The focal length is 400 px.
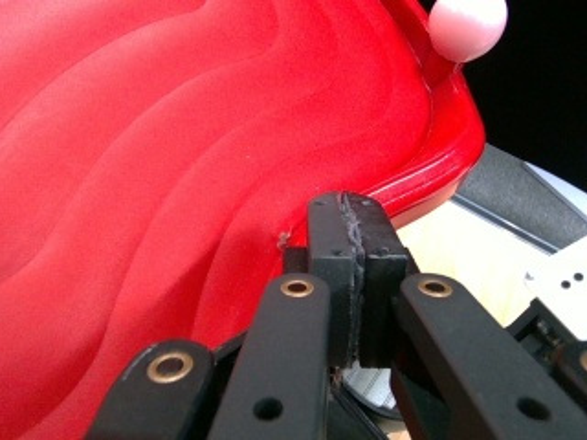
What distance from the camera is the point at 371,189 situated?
13.5cm

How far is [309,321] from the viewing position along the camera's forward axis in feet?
0.210

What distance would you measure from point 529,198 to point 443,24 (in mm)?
1316

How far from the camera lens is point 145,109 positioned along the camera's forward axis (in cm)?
11.0

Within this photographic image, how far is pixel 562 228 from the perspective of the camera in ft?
3.941

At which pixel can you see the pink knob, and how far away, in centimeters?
[465, 22], 15.7 centimeters

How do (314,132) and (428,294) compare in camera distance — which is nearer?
(428,294)

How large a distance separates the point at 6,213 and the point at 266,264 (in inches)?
2.54

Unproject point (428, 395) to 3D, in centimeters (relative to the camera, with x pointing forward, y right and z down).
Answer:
(7.2, 2.5, 3.2)

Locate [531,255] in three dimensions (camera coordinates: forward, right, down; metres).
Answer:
(0.536, 0.325, 0.049)

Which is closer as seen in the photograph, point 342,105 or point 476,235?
point 342,105

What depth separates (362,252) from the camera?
0.081 m

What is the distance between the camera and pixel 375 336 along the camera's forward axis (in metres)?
0.084

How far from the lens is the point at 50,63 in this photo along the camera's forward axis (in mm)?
99

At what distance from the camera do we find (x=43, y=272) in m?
0.090

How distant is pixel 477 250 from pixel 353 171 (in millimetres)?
446

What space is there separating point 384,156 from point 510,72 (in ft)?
3.569

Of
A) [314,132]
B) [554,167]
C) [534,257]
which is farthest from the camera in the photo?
[554,167]
